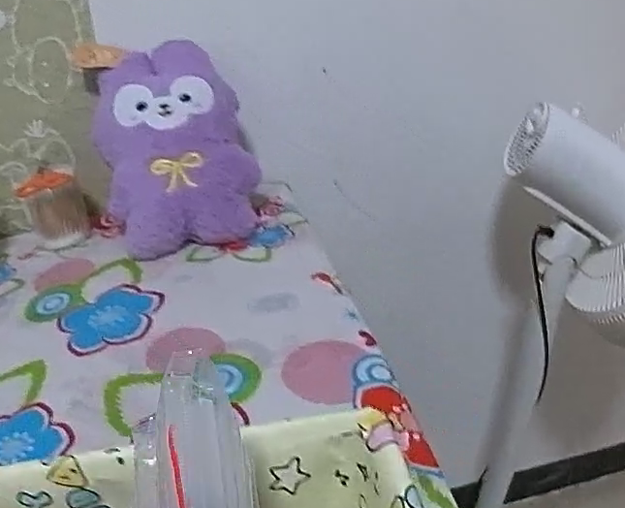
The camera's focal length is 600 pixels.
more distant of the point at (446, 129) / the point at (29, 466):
point at (446, 129)
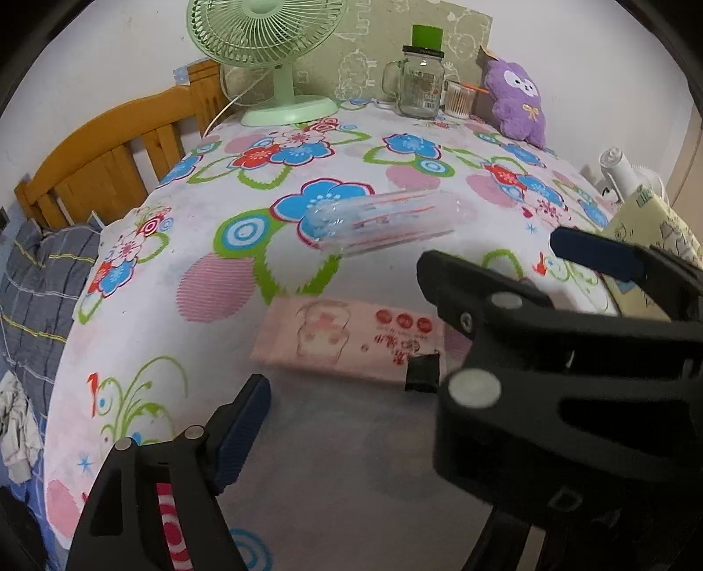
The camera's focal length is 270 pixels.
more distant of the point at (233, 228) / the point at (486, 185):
point at (486, 185)
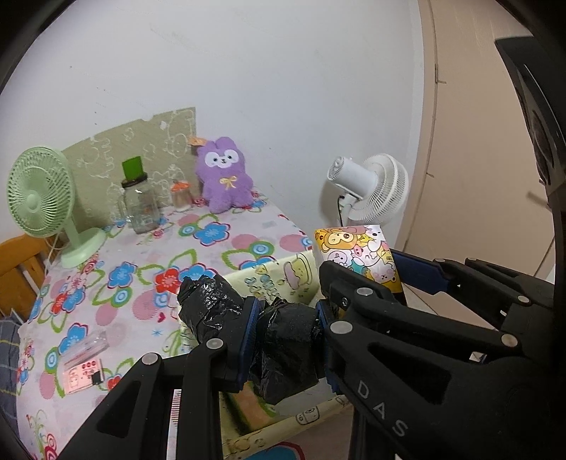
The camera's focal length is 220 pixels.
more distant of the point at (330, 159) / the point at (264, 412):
point at (330, 159)
